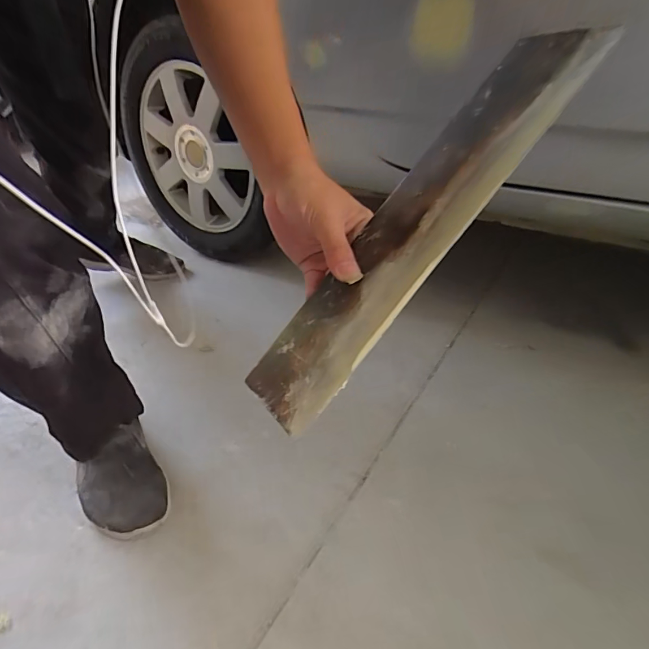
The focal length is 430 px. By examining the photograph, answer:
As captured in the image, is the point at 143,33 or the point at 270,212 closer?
the point at 270,212

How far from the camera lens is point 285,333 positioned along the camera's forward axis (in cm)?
35.1

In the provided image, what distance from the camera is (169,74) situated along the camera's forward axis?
3.312 ft

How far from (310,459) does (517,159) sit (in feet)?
1.73

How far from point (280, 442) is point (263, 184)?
464 millimetres

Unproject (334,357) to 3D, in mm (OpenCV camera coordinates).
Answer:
(7, 23, 304)

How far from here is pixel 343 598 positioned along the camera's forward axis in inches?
19.09

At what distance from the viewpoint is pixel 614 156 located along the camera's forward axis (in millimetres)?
669

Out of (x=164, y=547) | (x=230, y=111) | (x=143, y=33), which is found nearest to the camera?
(x=230, y=111)

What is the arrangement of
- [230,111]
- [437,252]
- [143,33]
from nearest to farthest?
[437,252], [230,111], [143,33]

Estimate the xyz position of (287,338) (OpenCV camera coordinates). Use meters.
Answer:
(-0.030, 0.012, 0.348)

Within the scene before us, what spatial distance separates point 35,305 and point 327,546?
42.1 cm

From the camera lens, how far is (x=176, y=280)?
111.8 centimetres

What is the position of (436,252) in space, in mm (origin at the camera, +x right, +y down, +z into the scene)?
(76, -49, 292)

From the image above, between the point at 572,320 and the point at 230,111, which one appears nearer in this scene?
the point at 230,111

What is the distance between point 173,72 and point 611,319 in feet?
3.78

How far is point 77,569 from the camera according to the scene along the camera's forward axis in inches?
20.56

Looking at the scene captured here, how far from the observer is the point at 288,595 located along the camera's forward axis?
0.48 metres

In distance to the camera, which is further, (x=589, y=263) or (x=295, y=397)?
(x=589, y=263)

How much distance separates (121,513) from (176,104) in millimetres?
908

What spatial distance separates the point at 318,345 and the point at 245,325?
755 mm

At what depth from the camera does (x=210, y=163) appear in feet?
3.47

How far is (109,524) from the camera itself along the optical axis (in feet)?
1.79
